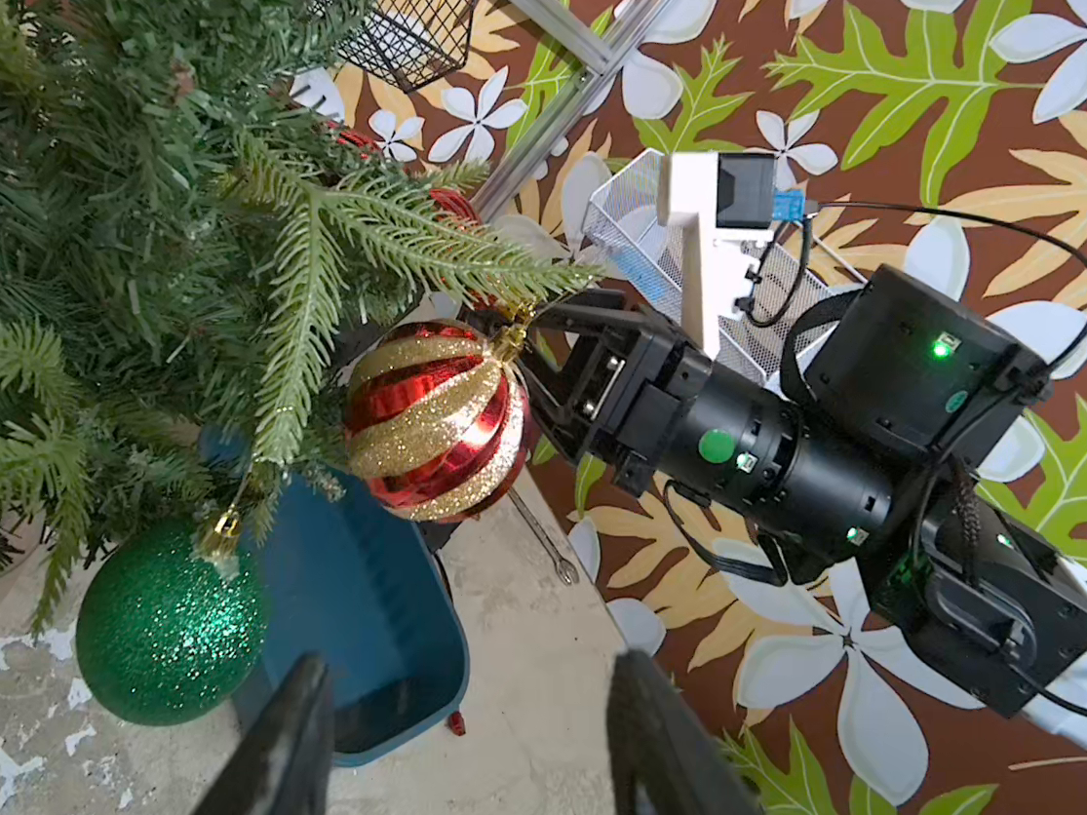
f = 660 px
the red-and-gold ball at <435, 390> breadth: 66 millimetres
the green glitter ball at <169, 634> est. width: 55 millimetres
